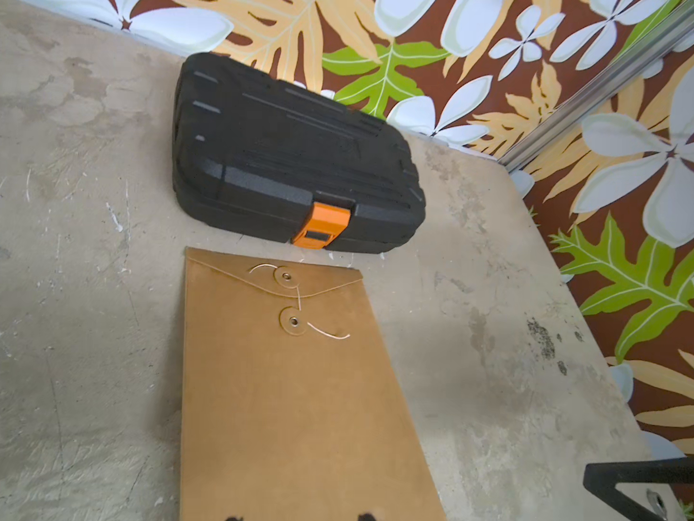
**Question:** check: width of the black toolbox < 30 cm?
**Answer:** Yes.

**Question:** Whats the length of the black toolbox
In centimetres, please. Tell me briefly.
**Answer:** The object referred to as the black toolbox is roughly 23.4 cm long.

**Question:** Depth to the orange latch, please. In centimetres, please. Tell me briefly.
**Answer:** In this image, the depth of the orange latch is roughly 27.3 cm.

